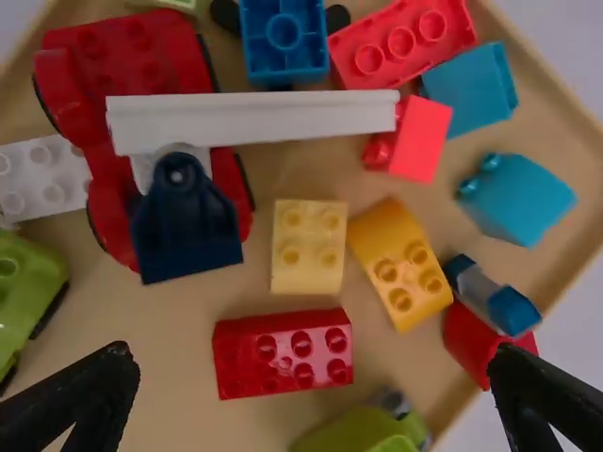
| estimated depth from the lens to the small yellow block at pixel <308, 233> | 0.161 meters |
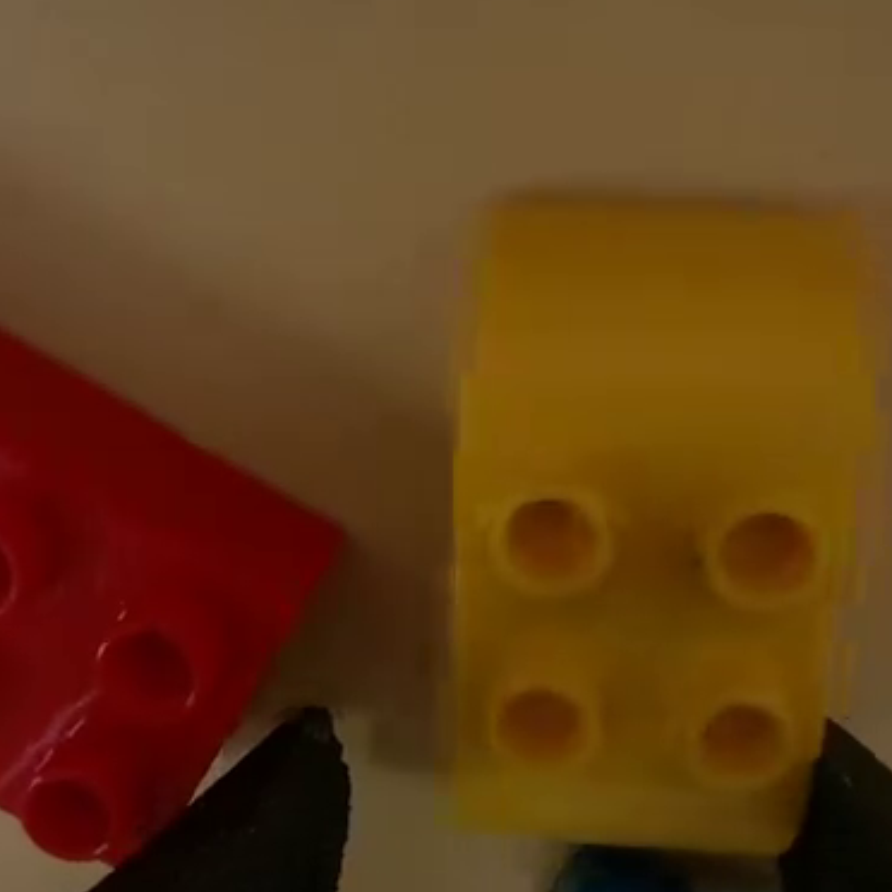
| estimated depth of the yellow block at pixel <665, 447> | 0.072 meters |
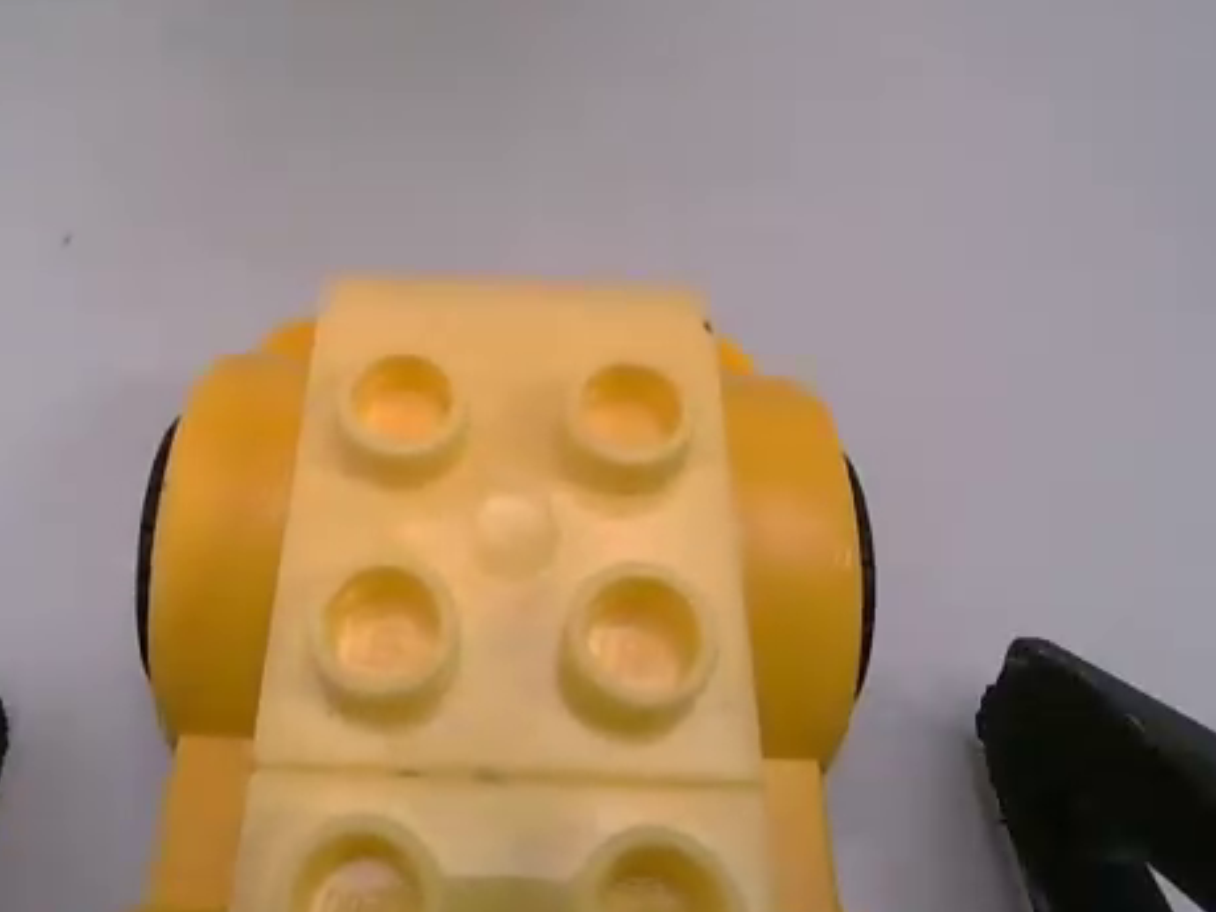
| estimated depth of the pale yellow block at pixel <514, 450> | 0.075 meters |
